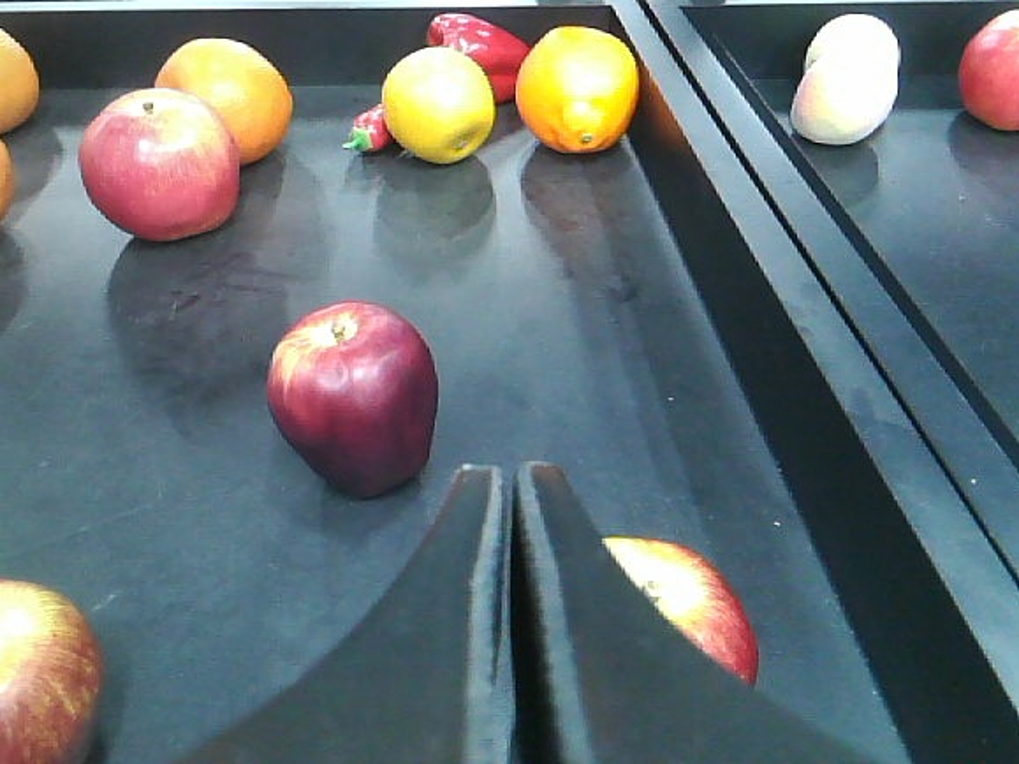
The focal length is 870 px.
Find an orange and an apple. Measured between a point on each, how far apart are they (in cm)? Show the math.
Orange: pixel (219, 69), depth ~ 61.3 cm
Apple: pixel (161, 157), depth ~ 52.6 cm
Offset in the image plane ~ 7.7 cm
Depth offset = 61.3 - 52.6 = 8.7 cm
Total distance = sqrt(offset in the image plane**2 + depth offset**2) = sqrt(7.7**2 + 8.7**2) = 11.6 cm
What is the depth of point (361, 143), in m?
0.662
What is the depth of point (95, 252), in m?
0.567
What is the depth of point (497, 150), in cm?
68.8
